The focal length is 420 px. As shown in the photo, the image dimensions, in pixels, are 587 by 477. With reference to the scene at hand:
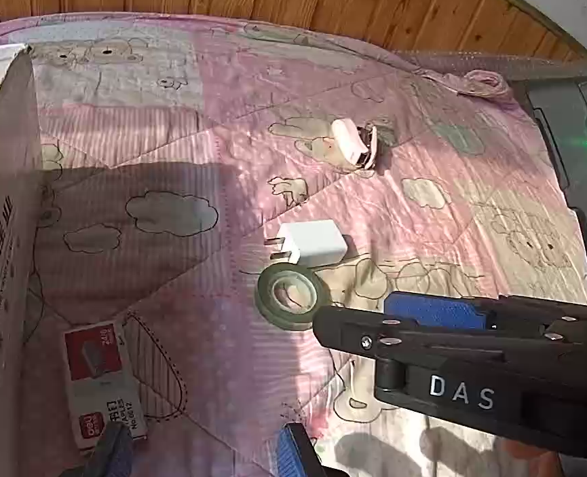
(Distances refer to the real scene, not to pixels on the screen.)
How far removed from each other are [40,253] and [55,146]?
0.122 meters

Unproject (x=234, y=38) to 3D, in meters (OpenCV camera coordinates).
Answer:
(-0.069, -0.294, 0.555)

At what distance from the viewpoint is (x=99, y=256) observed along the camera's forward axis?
259 millimetres

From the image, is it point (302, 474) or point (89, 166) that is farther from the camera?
point (89, 166)

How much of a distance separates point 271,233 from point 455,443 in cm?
20.4

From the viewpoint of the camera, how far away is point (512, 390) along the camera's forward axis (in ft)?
0.314

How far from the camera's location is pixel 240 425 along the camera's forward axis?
8.48 inches

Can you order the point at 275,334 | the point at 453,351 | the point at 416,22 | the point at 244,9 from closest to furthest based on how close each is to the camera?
the point at 453,351
the point at 275,334
the point at 244,9
the point at 416,22

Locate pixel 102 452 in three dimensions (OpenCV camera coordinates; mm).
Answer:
(-47, 54, 87)

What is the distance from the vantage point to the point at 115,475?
0.083m

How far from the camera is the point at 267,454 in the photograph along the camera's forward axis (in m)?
0.208

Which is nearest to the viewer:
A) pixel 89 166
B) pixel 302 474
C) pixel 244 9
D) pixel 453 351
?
pixel 302 474

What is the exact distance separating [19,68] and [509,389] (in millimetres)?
272

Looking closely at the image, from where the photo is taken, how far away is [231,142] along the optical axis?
0.379 metres

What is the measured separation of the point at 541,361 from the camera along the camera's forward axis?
0.310 ft

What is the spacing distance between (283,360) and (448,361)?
0.506 ft

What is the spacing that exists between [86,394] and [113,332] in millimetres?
40

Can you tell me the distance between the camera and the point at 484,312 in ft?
0.621

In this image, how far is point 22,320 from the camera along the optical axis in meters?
0.198

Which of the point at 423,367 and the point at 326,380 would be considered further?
the point at 326,380

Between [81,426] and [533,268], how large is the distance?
0.463 m

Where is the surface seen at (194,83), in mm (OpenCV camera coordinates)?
(-101, -177, 437)

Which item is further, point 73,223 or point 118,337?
point 73,223
